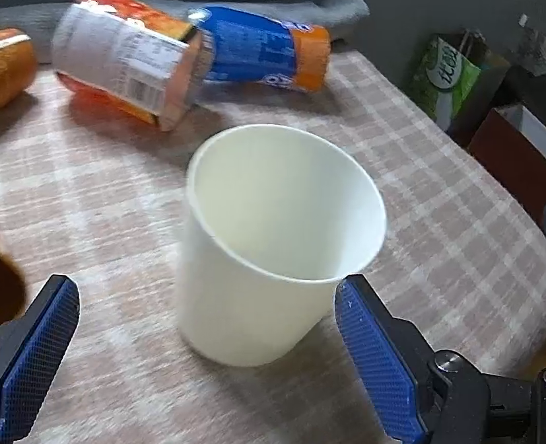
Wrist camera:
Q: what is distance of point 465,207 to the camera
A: 322 mm
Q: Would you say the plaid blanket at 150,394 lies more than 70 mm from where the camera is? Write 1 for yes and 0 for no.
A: 1
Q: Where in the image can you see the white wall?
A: I don't see the white wall anywhere in the frame.
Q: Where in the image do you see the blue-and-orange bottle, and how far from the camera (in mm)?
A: 262,51, 304 mm
